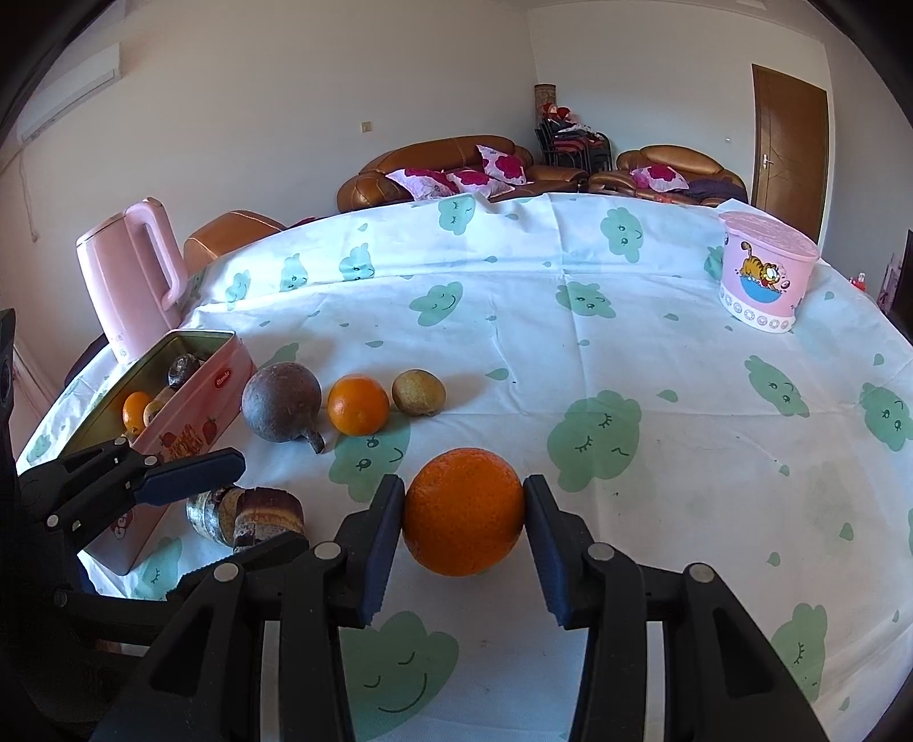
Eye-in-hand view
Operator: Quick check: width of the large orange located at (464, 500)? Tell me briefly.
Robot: Just about 3.9 cm.
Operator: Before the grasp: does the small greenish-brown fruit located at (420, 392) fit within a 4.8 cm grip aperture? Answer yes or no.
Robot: Yes
